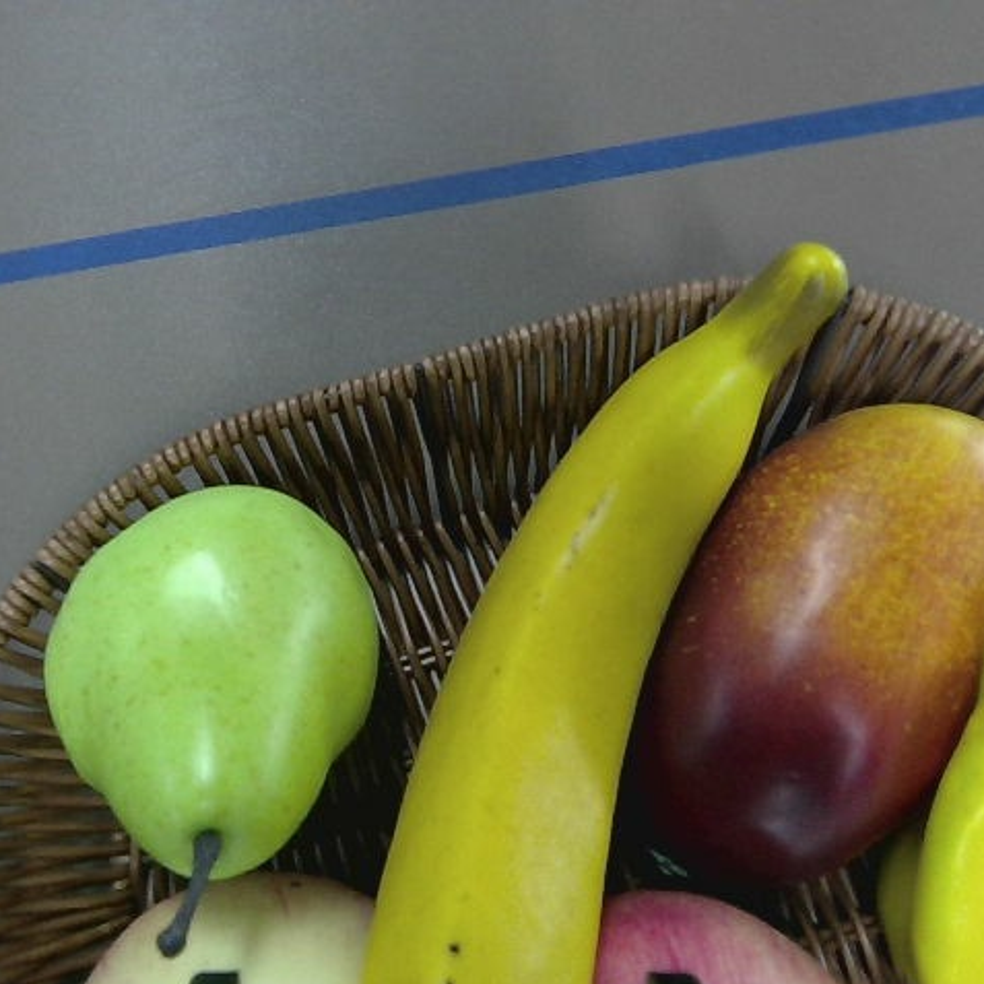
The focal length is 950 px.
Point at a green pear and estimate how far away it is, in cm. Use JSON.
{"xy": [213, 650], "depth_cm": 18.3}
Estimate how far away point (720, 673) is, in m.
0.20
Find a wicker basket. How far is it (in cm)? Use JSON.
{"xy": [423, 458], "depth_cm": 24.8}
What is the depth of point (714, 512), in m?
0.21
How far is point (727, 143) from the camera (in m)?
0.28
